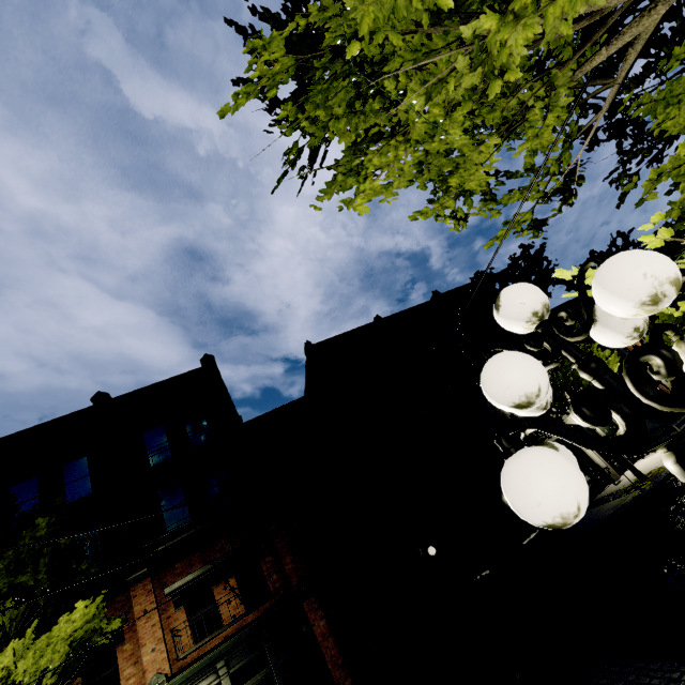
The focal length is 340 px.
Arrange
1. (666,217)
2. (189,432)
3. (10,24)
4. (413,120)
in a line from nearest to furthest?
(666,217) < (413,120) < (189,432) < (10,24)

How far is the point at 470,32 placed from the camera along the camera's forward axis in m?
2.02

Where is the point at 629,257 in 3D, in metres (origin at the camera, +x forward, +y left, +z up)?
(1.20, -1.01, 0.30)

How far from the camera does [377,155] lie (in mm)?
3582

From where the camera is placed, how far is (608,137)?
1237 cm

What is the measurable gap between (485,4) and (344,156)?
156cm

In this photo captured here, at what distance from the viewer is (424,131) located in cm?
344

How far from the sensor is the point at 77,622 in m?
9.16

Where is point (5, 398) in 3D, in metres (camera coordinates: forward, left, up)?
(75.75, 74.45, -12.43)

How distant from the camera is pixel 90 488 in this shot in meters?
14.4

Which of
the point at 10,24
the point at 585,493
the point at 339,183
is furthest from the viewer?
the point at 10,24

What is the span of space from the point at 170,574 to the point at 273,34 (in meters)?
16.1

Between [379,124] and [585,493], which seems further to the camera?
[379,124]

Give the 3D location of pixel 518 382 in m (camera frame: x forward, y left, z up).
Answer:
(1.29, -0.66, -0.15)

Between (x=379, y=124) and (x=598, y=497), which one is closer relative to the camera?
(x=379, y=124)

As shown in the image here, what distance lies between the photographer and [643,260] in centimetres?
117

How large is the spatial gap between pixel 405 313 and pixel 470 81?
66.5 ft

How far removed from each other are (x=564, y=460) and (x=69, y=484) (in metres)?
18.9

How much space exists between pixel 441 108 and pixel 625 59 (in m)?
1.38

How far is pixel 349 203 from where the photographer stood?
4.20 meters

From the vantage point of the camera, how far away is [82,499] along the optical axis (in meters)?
14.0

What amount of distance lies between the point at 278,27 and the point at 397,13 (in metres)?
2.87
